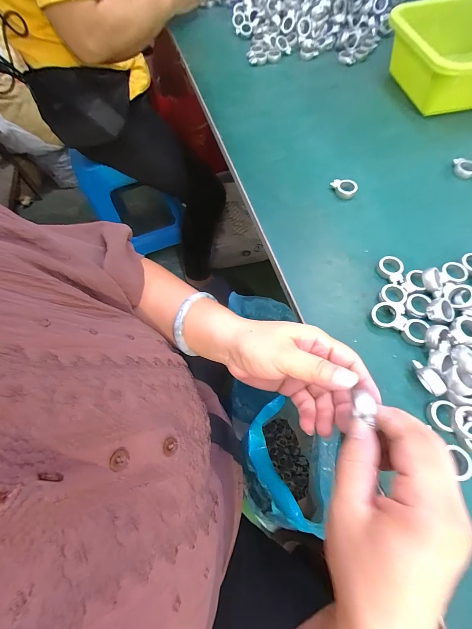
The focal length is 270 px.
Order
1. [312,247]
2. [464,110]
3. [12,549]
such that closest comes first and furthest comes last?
[12,549], [312,247], [464,110]

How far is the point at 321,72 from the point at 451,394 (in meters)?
0.573

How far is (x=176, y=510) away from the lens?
192 millimetres

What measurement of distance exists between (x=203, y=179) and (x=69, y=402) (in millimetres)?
747

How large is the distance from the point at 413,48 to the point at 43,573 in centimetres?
64.9

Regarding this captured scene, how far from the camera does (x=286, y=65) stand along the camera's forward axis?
51.2 cm

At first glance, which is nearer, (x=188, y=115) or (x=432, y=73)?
(x=432, y=73)

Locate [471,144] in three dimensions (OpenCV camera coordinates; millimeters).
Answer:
(341, -247, 395)

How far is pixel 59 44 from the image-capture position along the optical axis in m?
0.527

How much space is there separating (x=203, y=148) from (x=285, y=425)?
88.9 cm

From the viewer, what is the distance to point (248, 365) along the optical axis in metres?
0.224

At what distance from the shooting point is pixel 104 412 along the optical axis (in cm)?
18.6

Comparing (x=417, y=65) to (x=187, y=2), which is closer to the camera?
(x=417, y=65)

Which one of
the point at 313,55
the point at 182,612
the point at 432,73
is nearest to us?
the point at 182,612

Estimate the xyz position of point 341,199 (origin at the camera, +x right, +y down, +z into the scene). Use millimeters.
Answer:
(140, -152, 362)

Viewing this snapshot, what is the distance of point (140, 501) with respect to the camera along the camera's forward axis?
0.183 m

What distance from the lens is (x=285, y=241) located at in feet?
1.133

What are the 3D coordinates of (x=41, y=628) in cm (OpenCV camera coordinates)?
(-9.1, 14.7, 12.7)

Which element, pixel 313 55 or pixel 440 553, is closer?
pixel 440 553

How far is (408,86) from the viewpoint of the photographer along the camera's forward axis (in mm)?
420

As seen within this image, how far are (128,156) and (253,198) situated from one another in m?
0.562

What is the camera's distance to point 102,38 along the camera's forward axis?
1.473ft

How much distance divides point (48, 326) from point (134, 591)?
0.546 feet
